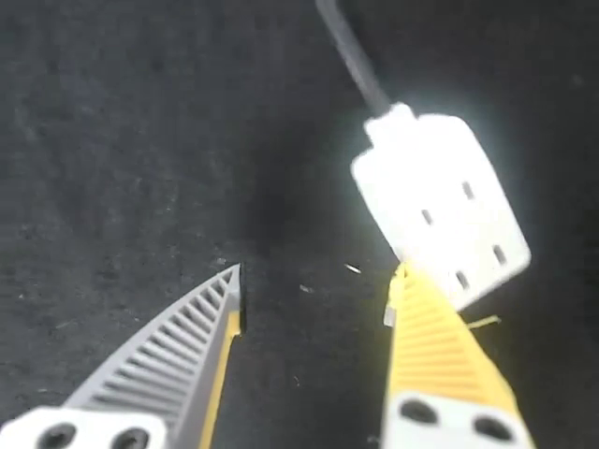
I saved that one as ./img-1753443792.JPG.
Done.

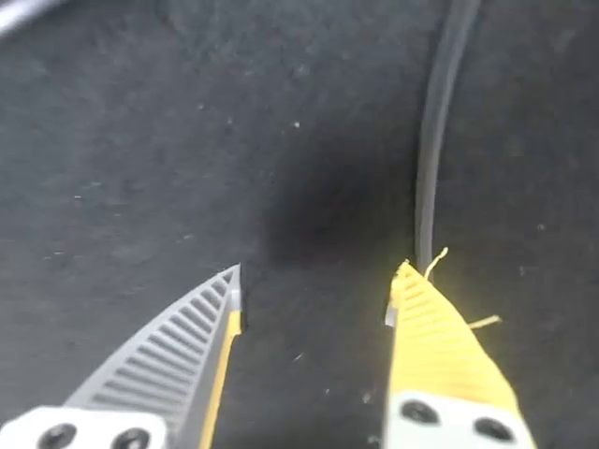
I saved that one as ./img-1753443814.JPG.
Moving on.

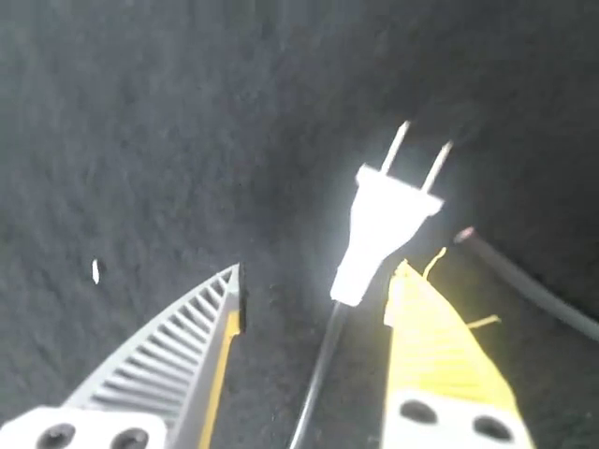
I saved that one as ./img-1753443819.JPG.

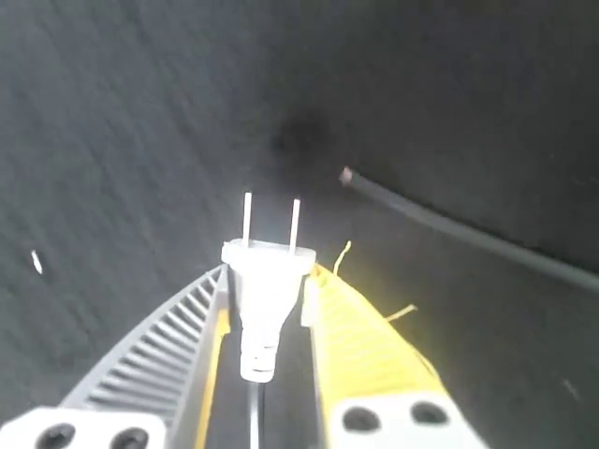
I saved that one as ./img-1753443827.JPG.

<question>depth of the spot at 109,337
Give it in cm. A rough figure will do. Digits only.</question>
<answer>17</answer>
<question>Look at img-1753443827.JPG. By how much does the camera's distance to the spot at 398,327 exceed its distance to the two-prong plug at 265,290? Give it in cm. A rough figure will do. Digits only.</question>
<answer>4</answer>
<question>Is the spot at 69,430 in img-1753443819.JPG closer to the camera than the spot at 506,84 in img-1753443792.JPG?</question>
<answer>yes</answer>
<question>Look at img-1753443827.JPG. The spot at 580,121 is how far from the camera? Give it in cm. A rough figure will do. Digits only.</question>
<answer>13</answer>
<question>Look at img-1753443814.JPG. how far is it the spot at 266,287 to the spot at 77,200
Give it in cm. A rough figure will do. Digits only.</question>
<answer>6</answer>
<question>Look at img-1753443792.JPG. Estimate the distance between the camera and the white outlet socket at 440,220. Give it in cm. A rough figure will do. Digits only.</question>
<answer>11</answer>
